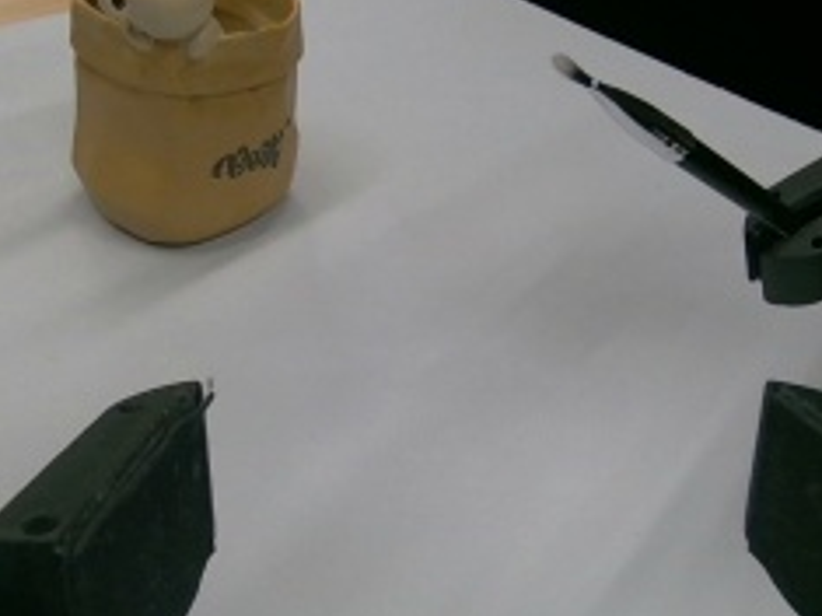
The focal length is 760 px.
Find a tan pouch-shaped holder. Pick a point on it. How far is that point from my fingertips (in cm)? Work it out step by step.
Where the fingertips would meet: at (467, 434), depth ≈ 11.4 cm
Tan pouch-shaped holder: at (183, 131), depth ≈ 25.4 cm
Forward = object depth - fingertip depth = 25.4 - 11.4 = 14.0 cm
Right of the fingertips ≈ -8.3 cm
Down from the fingertips ≈ -9.2 cm
Straight-line distance = √(forward² + right² + down²) = √(14.0² + (-8.3)² + (-9.2)²) = 18.7 cm
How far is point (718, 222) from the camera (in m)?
0.362
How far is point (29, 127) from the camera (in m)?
0.328
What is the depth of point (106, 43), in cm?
23.9
